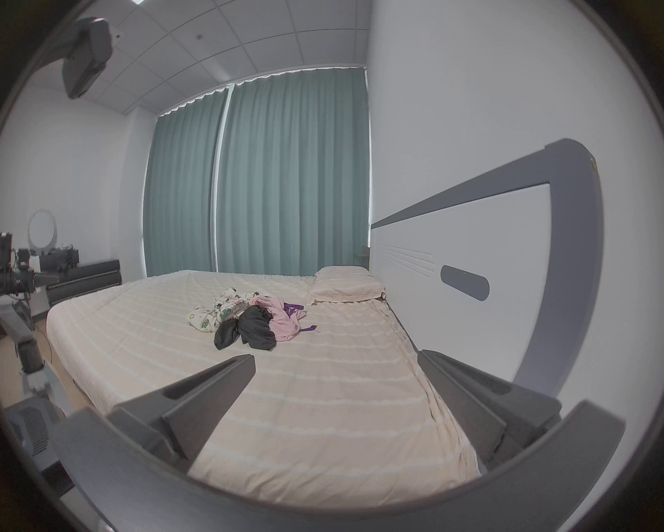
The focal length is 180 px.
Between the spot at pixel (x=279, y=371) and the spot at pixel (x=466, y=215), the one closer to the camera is the spot at pixel (x=466, y=215).
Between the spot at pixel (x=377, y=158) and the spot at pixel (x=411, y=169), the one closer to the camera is the spot at pixel (x=411, y=169).
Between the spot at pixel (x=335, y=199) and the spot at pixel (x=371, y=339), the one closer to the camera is the spot at pixel (x=371, y=339).
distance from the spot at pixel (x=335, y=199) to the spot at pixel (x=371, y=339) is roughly 155 cm
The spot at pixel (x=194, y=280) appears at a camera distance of 129 cm.
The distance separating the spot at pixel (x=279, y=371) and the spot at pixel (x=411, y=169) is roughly 79 cm.
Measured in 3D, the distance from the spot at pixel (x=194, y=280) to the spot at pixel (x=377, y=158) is 183 cm.
